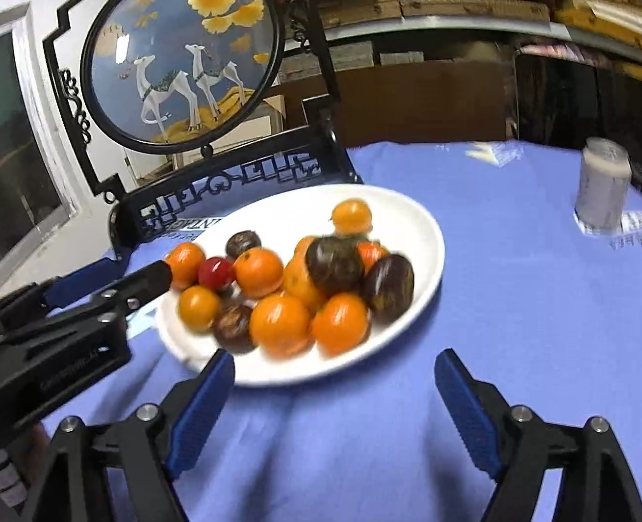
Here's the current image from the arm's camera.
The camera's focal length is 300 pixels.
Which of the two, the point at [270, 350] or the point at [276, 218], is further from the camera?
The point at [276, 218]
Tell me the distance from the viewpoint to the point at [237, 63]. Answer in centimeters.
33.0 cm
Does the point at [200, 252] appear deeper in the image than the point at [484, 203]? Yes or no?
No
